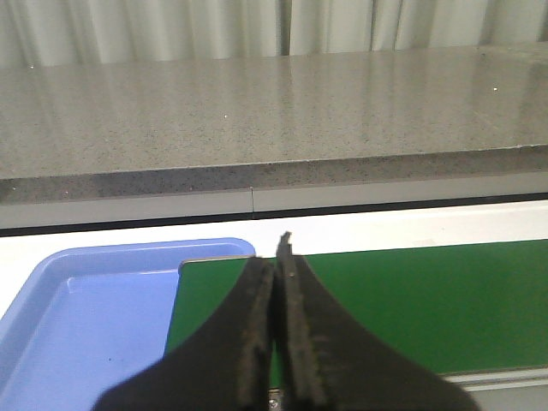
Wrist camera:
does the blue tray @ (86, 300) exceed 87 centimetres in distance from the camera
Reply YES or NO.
NO.
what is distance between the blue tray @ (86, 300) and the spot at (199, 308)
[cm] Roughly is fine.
The distance is about 18 centimetres.
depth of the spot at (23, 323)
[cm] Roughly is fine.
About 44 centimetres.
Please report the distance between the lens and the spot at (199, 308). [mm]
Roughly 387 millimetres.
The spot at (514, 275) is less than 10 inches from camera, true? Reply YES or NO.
NO.
